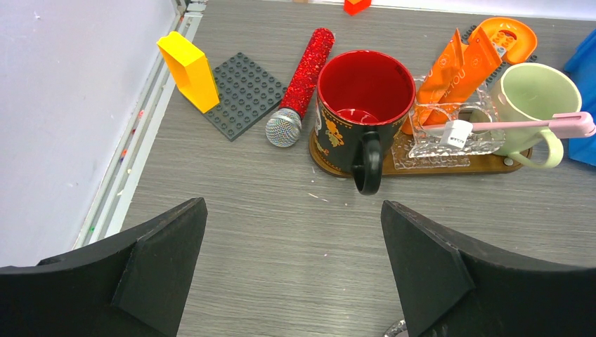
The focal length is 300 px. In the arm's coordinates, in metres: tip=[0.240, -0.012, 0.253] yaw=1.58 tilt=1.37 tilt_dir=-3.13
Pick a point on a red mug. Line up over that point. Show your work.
Red mug: at (365, 84)
Going straight down, the gripper lands at: (296, 281)
Offset right in the picture ≈ 0.087 m
Offset up in the picture ≈ 0.221 m
Picture right, in the arm's axes = (cos(yaw), sin(yaw)) = (cos(1.58), sin(1.58)) = (-0.009, 1.000)
Picture up, in the arm's axes = (-sin(yaw), cos(yaw)) = (-1.000, -0.009)
Move = offset right · picture right + offset up · picture up = 0.087 · (-0.009, 1.000) + 0.221 · (-1.000, -0.009) = (-0.222, 0.085) m
New position = tip + move = (0.240, -0.012) + (-0.222, 0.085) = (0.018, 0.073) m
Length of the move = √((-0.222)² + 0.085²) = 0.238 m
Lined up already (within 0.02 m)? 0.238 ≥ 0.02, so no
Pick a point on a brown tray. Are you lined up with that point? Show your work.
Brown tray: at (487, 164)
Going straight down, the gripper lands at: (296, 281)
Offset right in the picture ≈ 0.255 m
Offset up in the picture ≈ 0.143 m
Picture right, in the arm's axes = (cos(yaw), sin(yaw)) = (cos(1.58), sin(1.58)) = (-0.009, 1.000)
Picture up, in the arm's axes = (-sin(yaw), cos(yaw)) = (-1.000, -0.009)
Move = offset right · picture right + offset up · picture up = 0.255 · (-0.009, 1.000) + 0.143 · (-1.000, -0.009) = (-0.145, 0.254) m
New position = tip + move = (0.240, -0.012) + (-0.145, 0.254) = (0.095, 0.242) m
Length of the move = √((-0.145)² + 0.254²) = 0.292 m
Lined up (within 0.02 m)? 0.292 ≥ 0.02, so no
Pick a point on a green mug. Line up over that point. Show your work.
Green mug: at (535, 93)
Going straight down, the gripper lands at: (296, 281)
Offset right in the picture ≈ 0.304 m
Offset up in the picture ≈ 0.213 m
Picture right, in the arm's axes = (cos(yaw), sin(yaw)) = (cos(1.58), sin(1.58)) = (-0.009, 1.000)
Picture up, in the arm's axes = (-sin(yaw), cos(yaw)) = (-1.000, -0.009)
Move = offset right · picture right + offset up · picture up = 0.304 · (-0.009, 1.000) + 0.213 · (-1.000, -0.009) = (-0.216, 0.302) m
New position = tip + move = (0.240, -0.012) + (-0.216, 0.302) = (0.024, 0.290) m
Length of the move = √((-0.216)² + 0.302²) = 0.371 m
Lined up already (within 0.02 m)? 0.371 ≥ 0.02, so no
